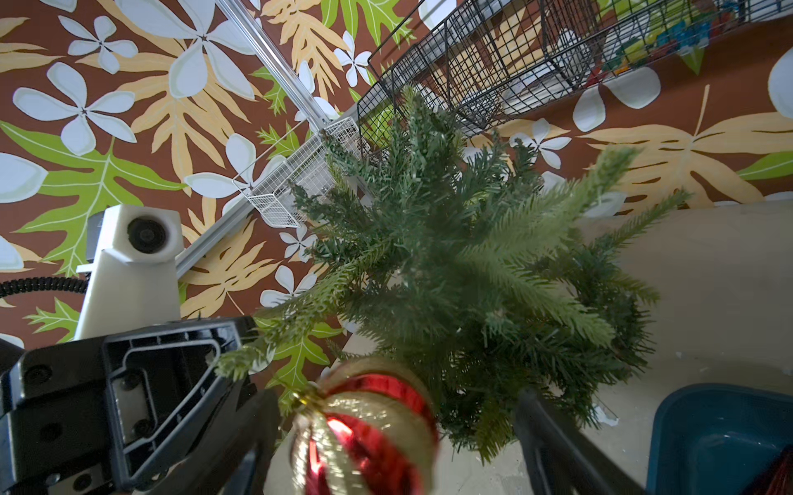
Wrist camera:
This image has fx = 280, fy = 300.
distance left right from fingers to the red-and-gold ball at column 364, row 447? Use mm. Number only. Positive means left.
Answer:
12
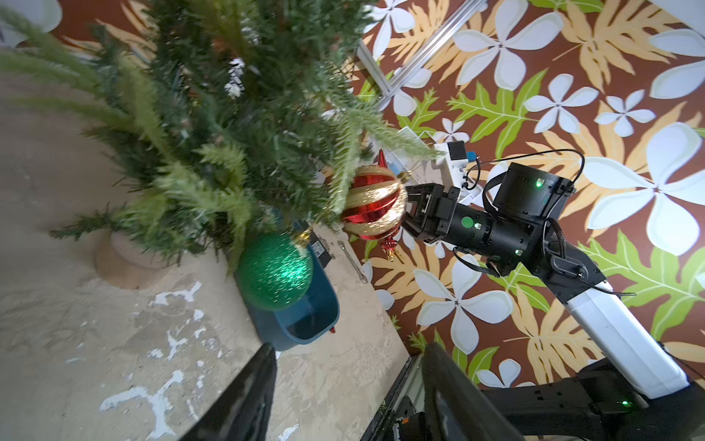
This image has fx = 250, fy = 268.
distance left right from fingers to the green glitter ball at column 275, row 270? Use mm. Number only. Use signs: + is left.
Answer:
53
